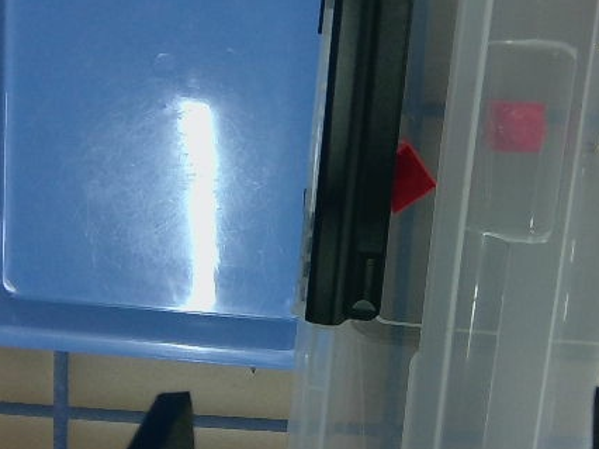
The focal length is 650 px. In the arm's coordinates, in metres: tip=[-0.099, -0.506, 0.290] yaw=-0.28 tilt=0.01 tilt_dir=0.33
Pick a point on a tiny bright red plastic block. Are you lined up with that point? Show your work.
Tiny bright red plastic block: at (414, 180)
Going straight down, the gripper lands at: (366, 274)
Error right in the picture ≈ 0.033 m
Error up in the picture ≈ 0.025 m
Picture right, in the arm's axes = (cos(yaw), sin(yaw)) = (cos(-0.28), sin(-0.28)) = (0.961, -0.276)
Picture up, in the arm's axes = (-sin(yaw), cos(yaw)) = (0.276, 0.961)
Move = error right × picture right + error up × picture up = 0.033 × (0.961, -0.276) + 0.025 × (0.276, 0.961) = (0.039, 0.015) m
Target = tip + move = (-0.099, -0.506) + (0.039, 0.015) = (-0.060, -0.491) m
Distance to move = √(0.039² + 0.015²) = 0.042 m
Lined up (within 0.02 m)? 0.042 ≥ 0.02, so no
